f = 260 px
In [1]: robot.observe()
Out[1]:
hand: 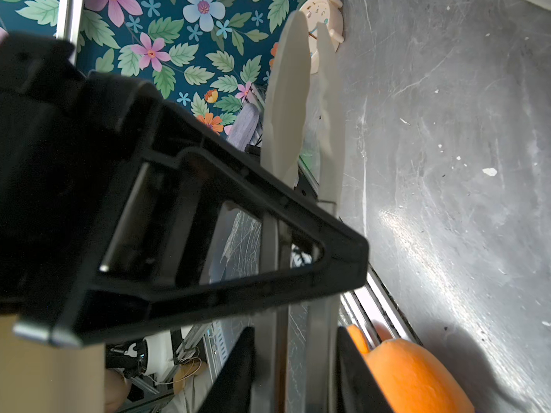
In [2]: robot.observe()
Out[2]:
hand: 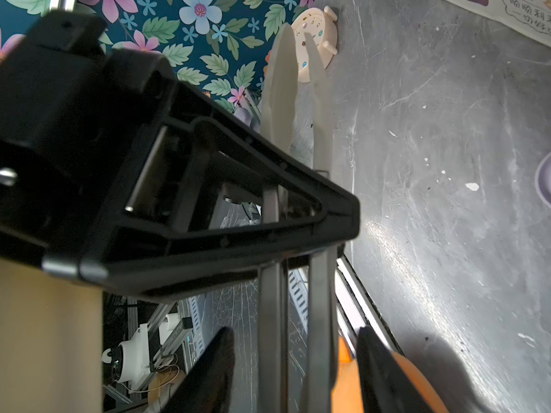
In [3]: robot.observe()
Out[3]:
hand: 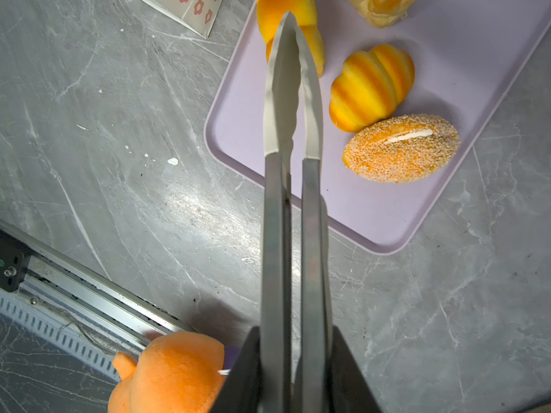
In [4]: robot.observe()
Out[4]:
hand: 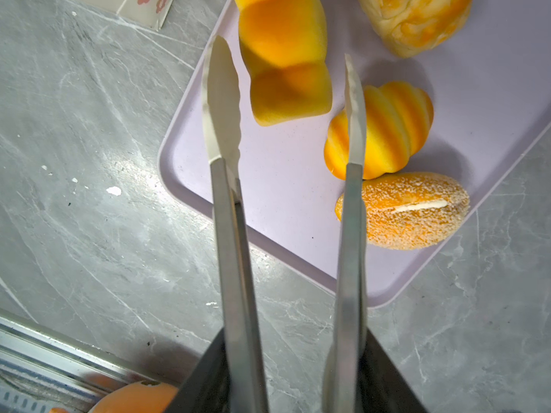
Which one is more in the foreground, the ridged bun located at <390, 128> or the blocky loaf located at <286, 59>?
The blocky loaf
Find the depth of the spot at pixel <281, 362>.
330 mm
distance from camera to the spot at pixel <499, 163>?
227 mm
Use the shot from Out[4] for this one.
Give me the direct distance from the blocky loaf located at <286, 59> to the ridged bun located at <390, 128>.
87 mm
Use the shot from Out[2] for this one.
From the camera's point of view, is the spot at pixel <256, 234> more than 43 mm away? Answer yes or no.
Yes
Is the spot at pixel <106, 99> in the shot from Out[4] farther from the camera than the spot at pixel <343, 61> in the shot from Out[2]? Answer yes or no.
No
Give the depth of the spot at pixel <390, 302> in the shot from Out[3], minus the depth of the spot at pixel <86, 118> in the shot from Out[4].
90 mm
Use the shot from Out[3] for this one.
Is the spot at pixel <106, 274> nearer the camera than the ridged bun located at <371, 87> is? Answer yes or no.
No
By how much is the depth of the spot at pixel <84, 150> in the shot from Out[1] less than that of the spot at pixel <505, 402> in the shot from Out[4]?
273 mm
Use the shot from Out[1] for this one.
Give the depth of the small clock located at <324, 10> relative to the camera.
457 mm
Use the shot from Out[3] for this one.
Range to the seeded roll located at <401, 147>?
233 mm
